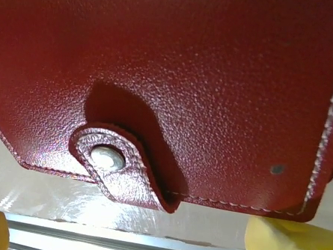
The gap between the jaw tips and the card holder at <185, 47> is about 6.2 centimetres.
